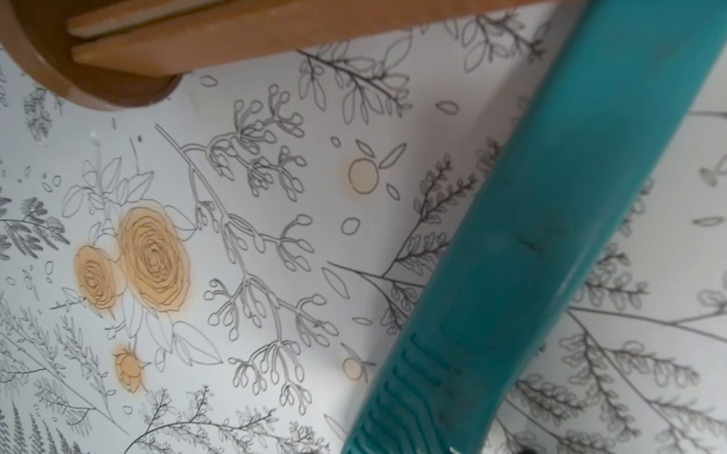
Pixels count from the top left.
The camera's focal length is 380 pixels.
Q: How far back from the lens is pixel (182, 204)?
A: 143 mm
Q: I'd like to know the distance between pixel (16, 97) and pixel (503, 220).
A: 207 mm
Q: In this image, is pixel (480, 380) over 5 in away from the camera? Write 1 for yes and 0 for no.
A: 0
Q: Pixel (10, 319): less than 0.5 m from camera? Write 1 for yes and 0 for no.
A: 1
